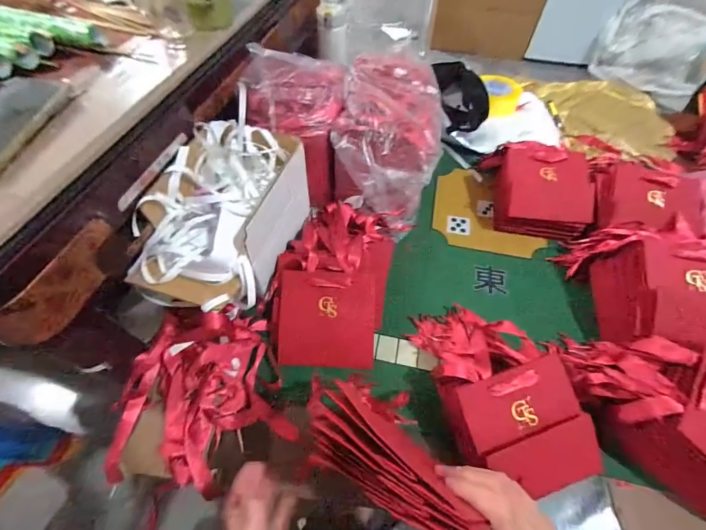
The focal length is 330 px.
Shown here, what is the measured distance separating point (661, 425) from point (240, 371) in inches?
20.23

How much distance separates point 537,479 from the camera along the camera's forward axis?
37.0 centimetres

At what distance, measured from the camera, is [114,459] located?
422mm

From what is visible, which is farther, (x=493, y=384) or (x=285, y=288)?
(x=285, y=288)

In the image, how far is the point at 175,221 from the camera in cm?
44.9

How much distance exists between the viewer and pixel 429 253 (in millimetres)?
603

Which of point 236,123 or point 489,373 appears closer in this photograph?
point 489,373

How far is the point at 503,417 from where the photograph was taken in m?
0.385

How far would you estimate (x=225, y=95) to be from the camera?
1.744 ft

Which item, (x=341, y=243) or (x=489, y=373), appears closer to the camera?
(x=489, y=373)

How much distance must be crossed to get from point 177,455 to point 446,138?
743 millimetres

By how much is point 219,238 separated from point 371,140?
0.278 m

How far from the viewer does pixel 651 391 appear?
38.6cm

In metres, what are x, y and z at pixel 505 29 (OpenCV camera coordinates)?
(0.901, -1.391, 1.941)

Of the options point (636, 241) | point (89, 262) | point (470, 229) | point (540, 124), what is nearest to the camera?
point (89, 262)

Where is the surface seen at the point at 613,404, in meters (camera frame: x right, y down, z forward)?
(0.319, 0.171, 0.403)

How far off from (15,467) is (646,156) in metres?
1.592

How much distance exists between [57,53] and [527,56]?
7.631 feet

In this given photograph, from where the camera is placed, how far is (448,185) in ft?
2.241

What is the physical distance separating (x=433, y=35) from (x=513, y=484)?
2464 millimetres

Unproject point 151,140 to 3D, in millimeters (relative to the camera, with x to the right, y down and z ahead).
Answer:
(-260, -160, 423)

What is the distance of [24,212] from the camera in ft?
1.007

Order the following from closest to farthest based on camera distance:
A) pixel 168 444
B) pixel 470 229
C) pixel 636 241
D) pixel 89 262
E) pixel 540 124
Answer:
pixel 89 262 → pixel 168 444 → pixel 636 241 → pixel 470 229 → pixel 540 124
